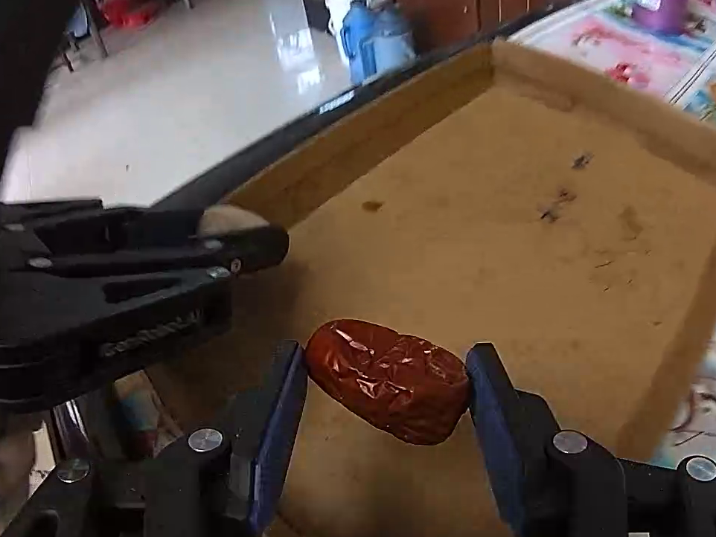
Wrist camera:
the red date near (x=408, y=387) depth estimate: 10.1 cm
